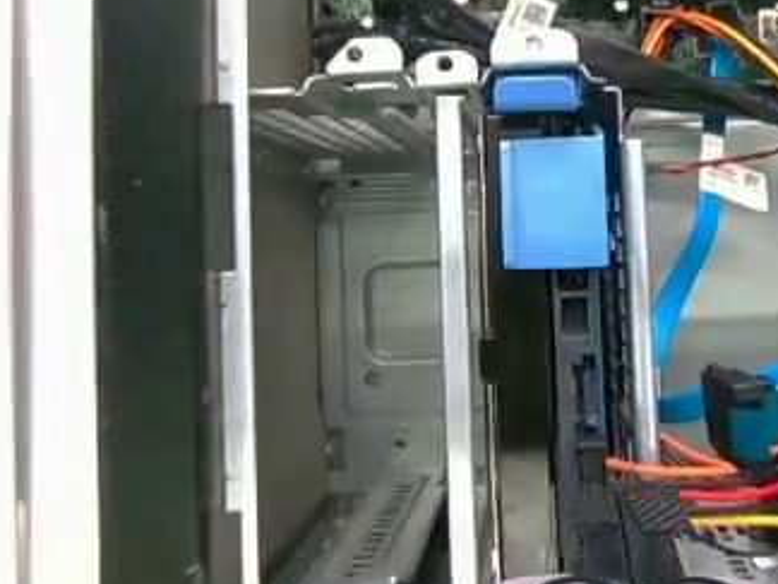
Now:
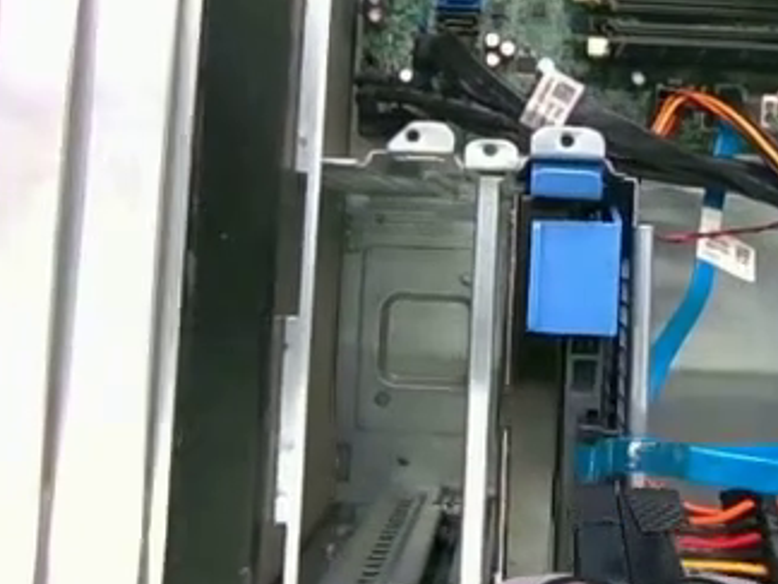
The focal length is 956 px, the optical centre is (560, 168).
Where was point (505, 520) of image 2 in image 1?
[497, 493]
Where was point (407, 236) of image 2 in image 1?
[384, 200]
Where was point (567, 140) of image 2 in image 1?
[533, 43]
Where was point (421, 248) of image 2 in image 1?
[401, 212]
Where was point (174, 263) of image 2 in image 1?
hidden
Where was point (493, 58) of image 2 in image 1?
out of view
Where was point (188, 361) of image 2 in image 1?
[108, 332]
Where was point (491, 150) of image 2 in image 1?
[445, 64]
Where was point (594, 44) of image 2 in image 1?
out of view
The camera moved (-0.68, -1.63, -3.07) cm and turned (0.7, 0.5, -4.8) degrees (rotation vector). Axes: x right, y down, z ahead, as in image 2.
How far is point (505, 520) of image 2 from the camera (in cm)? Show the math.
In image 1: (497, 493)
Lens distortion: small
Without the rotation = (497, 493) rotated by (-0.7, -0.5, 4.8) degrees = (461, 500)
Parallax in x = 461 - 505 = -44 px
Pixels from centre = 461 - 560 = -99 px
Depth = (focal length · move right - pixels from centre · move ahead) / parallax = (956 · (-0.68) - (-99) · (-3.07)) / (-44) = (-650.08 - 303.93) / (-44) = -954.01 / (-44) = 21.7 cm
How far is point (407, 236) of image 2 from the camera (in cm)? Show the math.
In image 1: (384, 200)
Lens distortion: small
Without the rotation = (384, 200) rotated by (-0.7, -0.5, 4.8) degrees = (373, 197)
Parallax in y = 197 - 236 = -39 px
Pixels from centre = 197 - 168 = 29 px
Depth = (focal length · move down - pixels from centre · move ahead) / parallax = (956 · (-1.63) - 29 · (-3.07)) / (-39) = (-1558.28 - (-89.03)) / (-39) = -1469.25 / (-39) = 37.7 cm
